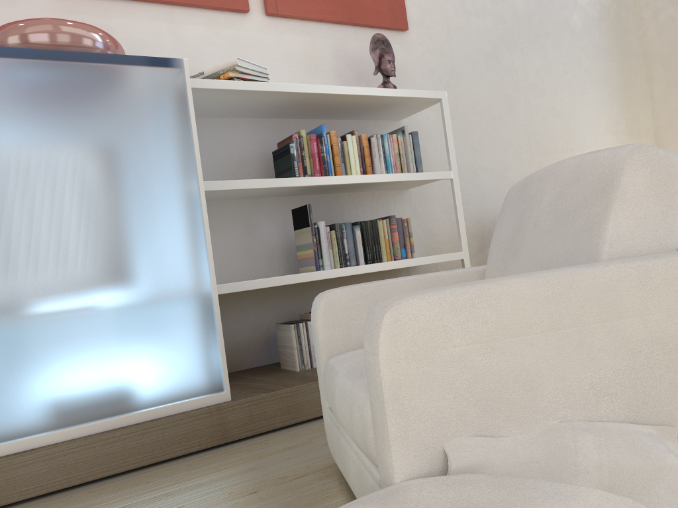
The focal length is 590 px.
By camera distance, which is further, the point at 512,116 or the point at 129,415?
the point at 512,116

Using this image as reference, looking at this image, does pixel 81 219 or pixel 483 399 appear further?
pixel 81 219

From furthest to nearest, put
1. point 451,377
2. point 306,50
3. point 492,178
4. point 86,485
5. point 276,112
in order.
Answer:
point 492,178, point 306,50, point 276,112, point 86,485, point 451,377

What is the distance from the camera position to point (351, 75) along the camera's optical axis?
3607 millimetres

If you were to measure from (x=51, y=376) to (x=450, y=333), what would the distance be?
1553 mm

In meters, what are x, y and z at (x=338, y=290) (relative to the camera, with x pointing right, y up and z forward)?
(0.00, -0.12, 1.88)

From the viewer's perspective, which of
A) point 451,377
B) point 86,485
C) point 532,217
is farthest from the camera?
point 86,485

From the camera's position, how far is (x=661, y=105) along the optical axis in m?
5.13

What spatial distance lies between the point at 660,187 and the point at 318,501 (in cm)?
120

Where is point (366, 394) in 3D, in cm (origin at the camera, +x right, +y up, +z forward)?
(6, -31, 128)

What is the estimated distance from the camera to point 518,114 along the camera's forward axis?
171 inches

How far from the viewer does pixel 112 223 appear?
2.18m

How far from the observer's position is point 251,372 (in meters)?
2.97

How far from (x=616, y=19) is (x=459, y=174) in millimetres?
2409

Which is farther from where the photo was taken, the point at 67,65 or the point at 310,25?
the point at 310,25

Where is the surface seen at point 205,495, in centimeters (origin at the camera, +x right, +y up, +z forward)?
(-41, -74, 180)

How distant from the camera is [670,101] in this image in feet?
16.6

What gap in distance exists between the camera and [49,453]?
1.99 m

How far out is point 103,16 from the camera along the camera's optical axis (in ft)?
9.48

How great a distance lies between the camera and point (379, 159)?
10.4 feet

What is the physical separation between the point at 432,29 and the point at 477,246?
4.94ft

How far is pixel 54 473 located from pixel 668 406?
187 centimetres

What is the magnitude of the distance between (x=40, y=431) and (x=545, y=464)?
170 cm
